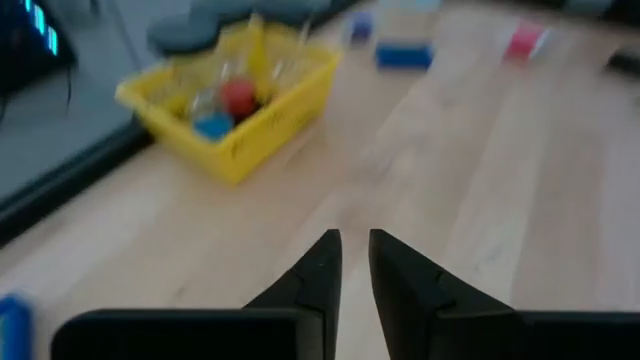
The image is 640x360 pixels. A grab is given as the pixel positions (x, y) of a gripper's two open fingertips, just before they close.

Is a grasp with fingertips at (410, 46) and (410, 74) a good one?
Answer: Yes

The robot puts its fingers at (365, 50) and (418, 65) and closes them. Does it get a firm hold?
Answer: No

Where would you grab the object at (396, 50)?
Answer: [[370, 58], [436, 61]]

